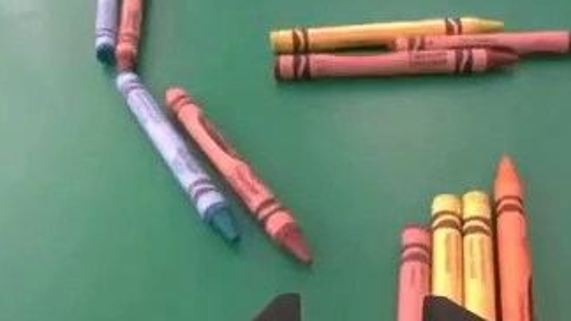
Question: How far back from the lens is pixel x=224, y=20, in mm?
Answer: 255 mm

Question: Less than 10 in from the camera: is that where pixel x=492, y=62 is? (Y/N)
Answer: Y

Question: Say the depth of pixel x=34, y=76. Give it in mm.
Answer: 240 mm

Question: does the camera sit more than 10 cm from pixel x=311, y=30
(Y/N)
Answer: Y

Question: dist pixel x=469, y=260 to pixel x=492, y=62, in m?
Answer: 0.092 m

